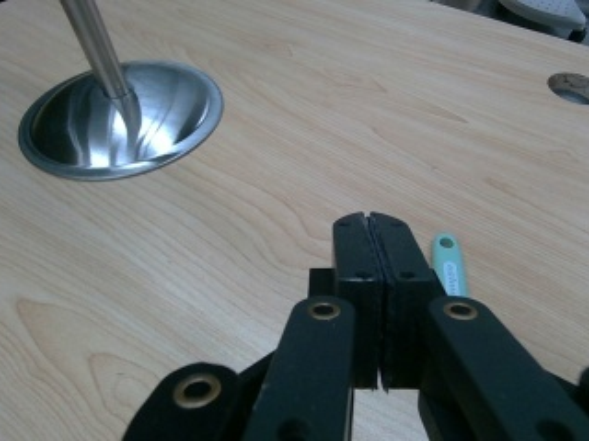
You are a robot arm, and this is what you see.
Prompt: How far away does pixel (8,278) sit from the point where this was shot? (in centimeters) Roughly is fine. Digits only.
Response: 23

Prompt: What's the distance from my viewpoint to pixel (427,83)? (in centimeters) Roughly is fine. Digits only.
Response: 33

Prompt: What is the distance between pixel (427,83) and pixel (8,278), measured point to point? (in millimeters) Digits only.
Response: 325

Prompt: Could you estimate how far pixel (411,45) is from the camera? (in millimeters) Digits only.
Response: 375

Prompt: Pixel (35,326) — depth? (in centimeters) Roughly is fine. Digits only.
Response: 21

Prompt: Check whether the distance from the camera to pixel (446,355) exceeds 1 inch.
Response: yep

